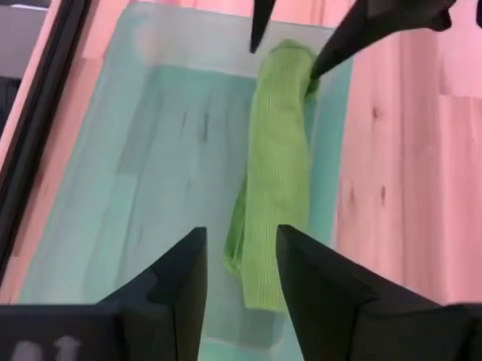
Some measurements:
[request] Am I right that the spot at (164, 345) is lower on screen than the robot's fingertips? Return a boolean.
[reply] True.
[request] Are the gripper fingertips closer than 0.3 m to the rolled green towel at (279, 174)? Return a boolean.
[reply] true
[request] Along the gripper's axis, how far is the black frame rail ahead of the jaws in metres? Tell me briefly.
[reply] Looks like 0.193 m.
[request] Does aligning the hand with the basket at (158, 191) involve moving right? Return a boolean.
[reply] false
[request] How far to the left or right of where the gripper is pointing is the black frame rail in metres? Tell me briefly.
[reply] From here, 0.168 m to the left.
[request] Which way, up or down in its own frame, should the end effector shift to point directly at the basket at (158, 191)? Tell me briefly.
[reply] It's down in the gripper's frame.
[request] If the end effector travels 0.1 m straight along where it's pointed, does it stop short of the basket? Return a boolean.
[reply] true
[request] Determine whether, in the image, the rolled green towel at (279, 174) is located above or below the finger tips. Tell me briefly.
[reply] In the image, the rolled green towel at (279, 174) is above the finger tips.
